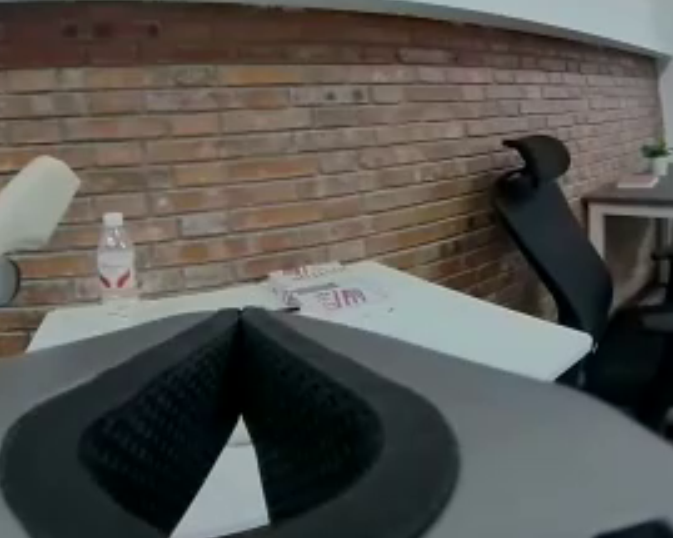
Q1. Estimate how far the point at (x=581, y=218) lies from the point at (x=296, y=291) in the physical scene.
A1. Approximately 145.3 centimeters.

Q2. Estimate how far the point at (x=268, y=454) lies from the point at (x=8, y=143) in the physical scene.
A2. Approximately 85.2 centimeters.

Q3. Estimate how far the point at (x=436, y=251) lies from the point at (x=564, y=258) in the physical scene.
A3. Approximately 37.4 centimeters.

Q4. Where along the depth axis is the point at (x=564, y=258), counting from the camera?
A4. Approximately 110.6 centimeters.

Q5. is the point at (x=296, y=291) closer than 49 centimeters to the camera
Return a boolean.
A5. False

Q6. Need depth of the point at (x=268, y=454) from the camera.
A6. Approximately 11.2 centimeters.

